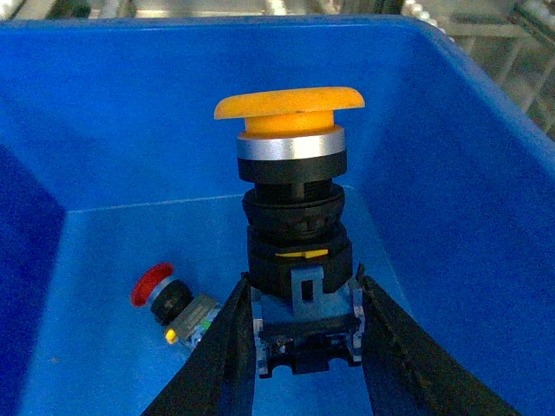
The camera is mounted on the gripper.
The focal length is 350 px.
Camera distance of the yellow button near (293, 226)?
8.6 centimetres

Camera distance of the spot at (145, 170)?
31.4 centimetres

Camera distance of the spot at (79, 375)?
24.9 centimetres

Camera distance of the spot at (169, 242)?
32.2 centimetres

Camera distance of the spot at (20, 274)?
27.0 centimetres

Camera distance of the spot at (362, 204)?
35.4 centimetres

